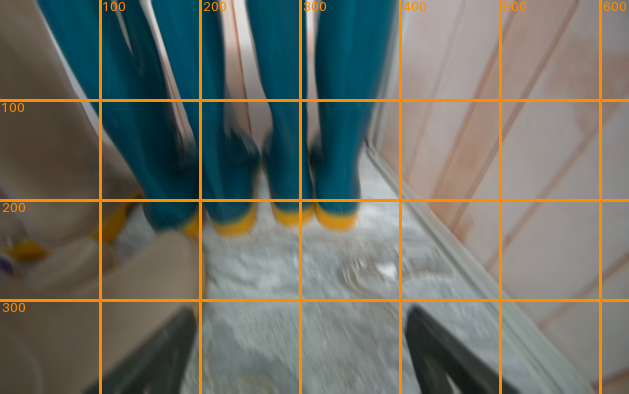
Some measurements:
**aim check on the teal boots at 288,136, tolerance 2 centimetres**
no

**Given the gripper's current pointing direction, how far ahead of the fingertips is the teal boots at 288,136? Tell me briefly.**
Something like 15.2 centimetres.

